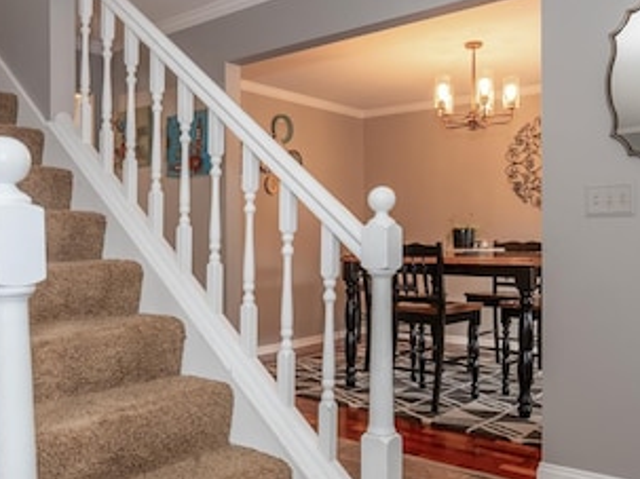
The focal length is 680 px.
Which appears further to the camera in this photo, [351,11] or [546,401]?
[351,11]

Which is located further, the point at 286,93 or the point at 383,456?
the point at 286,93

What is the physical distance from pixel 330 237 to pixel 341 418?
216 centimetres

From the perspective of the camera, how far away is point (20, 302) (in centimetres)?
98

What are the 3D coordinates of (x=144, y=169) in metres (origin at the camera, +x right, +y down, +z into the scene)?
(-1.23, -0.48, 4.79)

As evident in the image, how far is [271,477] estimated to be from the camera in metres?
1.87

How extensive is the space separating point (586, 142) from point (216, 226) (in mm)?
1443

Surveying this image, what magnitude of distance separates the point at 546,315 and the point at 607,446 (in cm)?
55

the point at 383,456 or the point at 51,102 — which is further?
the point at 51,102

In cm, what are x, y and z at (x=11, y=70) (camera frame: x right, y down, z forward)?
(-144, -78, 322)

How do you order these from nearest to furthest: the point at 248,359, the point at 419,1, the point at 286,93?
the point at 248,359
the point at 419,1
the point at 286,93

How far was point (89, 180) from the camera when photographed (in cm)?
269

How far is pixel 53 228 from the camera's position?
2.37m

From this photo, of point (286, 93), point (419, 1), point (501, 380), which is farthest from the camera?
point (286, 93)

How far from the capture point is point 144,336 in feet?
6.94

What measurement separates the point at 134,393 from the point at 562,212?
5.79 feet

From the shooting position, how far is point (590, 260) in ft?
8.66

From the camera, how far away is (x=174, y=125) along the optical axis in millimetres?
4601

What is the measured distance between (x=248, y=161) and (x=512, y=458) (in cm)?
197

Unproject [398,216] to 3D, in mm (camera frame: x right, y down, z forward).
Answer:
(834, -229, 7465)

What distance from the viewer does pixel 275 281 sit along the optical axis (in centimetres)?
625

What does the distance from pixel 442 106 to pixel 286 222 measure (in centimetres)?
327

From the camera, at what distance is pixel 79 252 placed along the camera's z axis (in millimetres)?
2469
